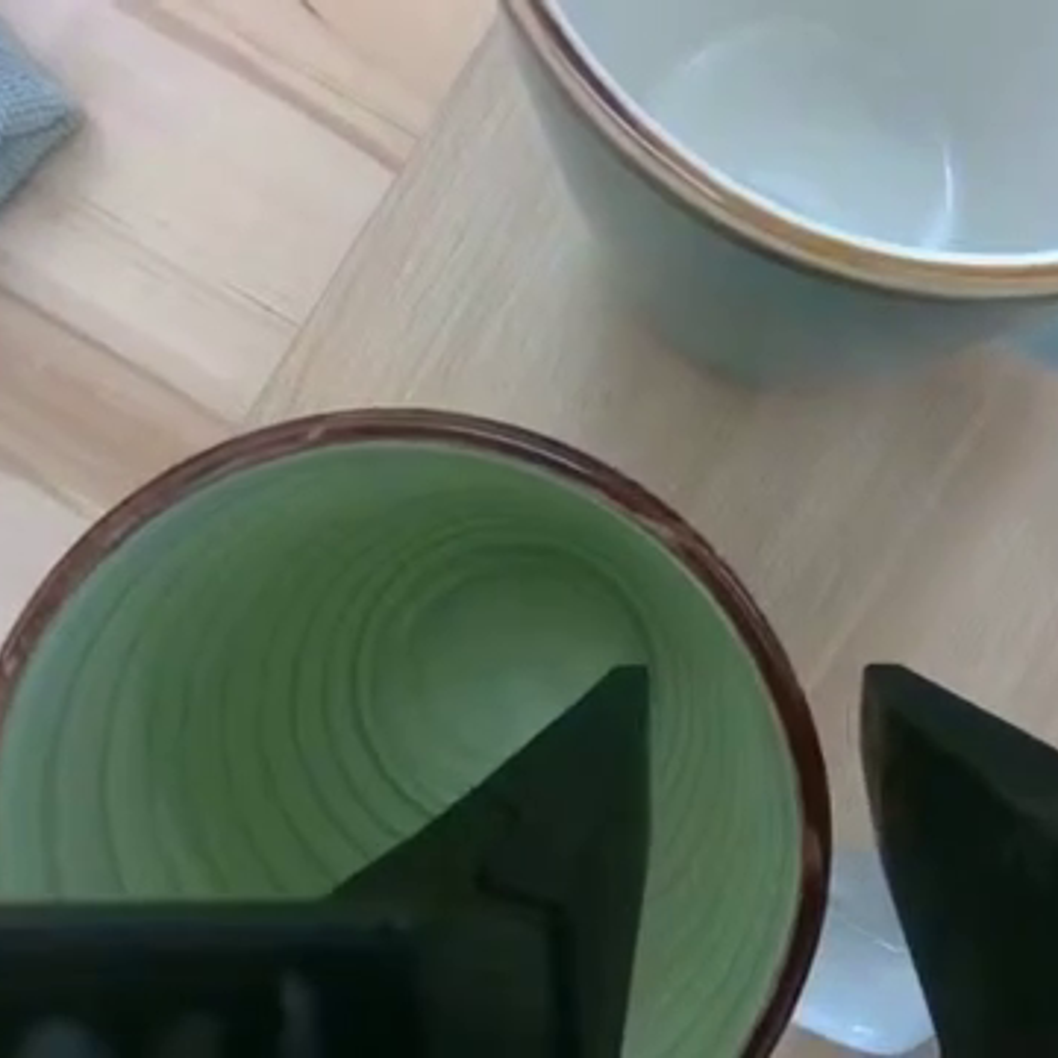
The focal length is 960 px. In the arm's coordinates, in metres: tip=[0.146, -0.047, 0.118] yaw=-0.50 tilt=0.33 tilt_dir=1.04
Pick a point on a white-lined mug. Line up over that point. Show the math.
White-lined mug: pixel (956, 148)
Where the gripper would land: (701, 594)
Gap right in the image ≈ 0.050 m
Gap up in the image ≈ 0.097 m
Image right, in the arm's axes = (cos(yaw), sin(yaw)) = (cos(-0.50), sin(-0.50)) = (0.878, -0.479)
Image up, in the arm's axes = (-sin(yaw), cos(yaw)) = (0.479, 0.878)
Move = gap right × image right + gap up × image up = 0.050 × (0.878, -0.479) + 0.097 × (0.479, 0.878) = (0.090, 0.061) m
New position = tip + move = (0.146, -0.047) + (0.090, 0.061) = (0.236, 0.014) m
Length of the move = √(0.090² + 0.061²) = 0.109 m
Lined up to begin with (within 0.02 m)? 0.109 ≥ 0.02, so no
